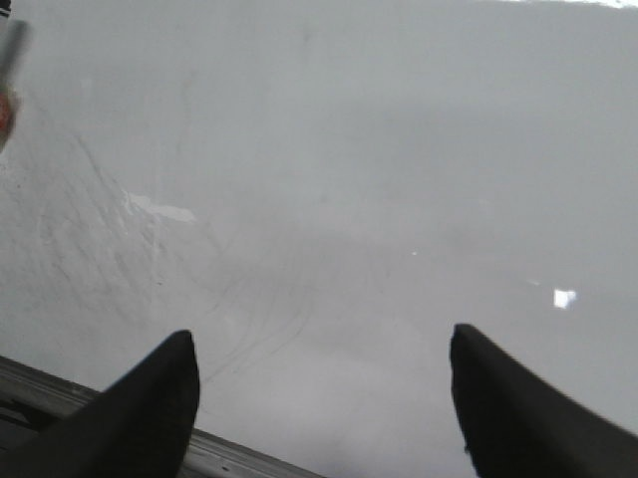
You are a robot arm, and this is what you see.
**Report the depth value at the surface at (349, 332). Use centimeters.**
The camera is 23.9cm from the surface at (349, 332).

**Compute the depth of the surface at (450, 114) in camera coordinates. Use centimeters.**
22.4cm.

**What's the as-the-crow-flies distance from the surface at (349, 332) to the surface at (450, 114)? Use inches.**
Roughly 4.5in.

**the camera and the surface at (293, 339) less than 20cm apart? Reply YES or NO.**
NO

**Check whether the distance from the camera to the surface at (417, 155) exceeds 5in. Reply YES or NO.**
YES

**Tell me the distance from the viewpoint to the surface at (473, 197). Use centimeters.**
22.2cm from the camera.

